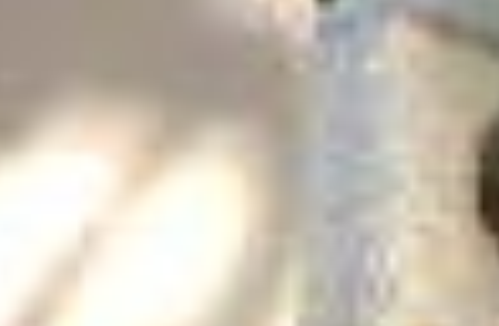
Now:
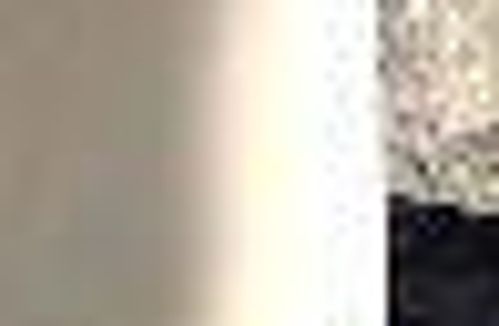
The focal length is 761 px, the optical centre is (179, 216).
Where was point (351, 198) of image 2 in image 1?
out of view
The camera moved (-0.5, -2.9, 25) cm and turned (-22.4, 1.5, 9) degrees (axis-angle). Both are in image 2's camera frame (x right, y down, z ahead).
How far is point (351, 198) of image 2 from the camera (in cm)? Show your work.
In image 1: out of view, so can't triangulate
Depth by eye: about 26.9 cm
